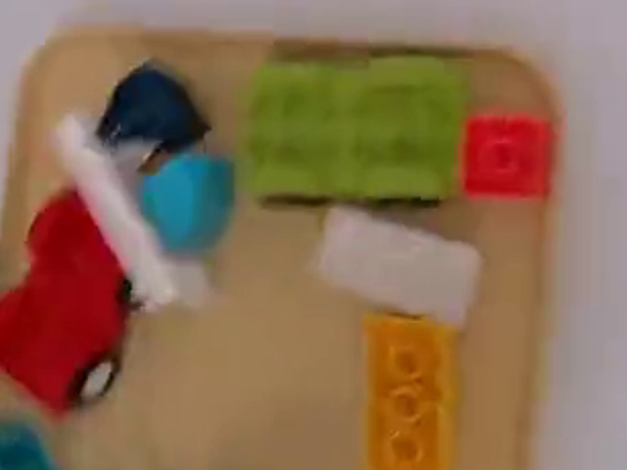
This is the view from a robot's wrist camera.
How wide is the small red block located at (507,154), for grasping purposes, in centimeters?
3.5 centimeters

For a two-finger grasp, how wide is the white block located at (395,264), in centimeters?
3.4 centimeters

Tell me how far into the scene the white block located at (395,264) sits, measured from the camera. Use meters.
0.321 meters

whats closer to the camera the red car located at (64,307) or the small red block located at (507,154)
the small red block

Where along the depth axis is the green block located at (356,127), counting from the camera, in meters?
0.322 meters

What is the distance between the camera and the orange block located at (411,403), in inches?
12.0 inches

